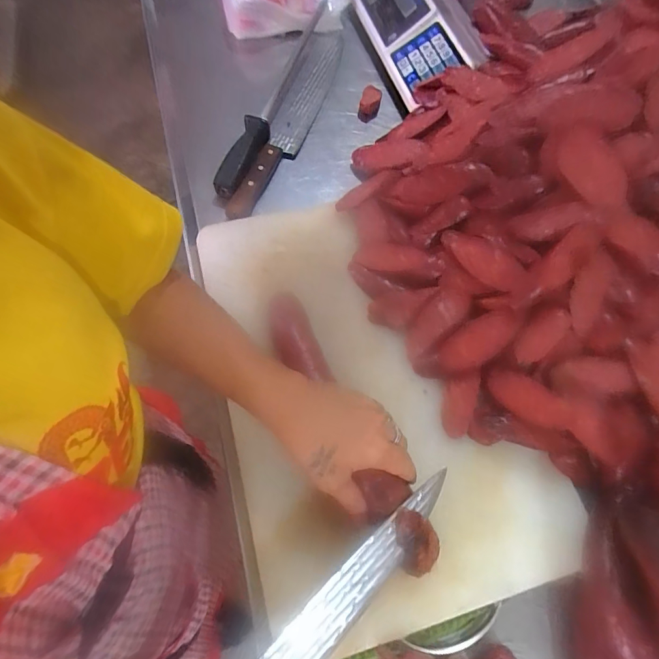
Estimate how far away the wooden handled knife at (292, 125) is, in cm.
59.5
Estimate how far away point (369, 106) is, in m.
0.609
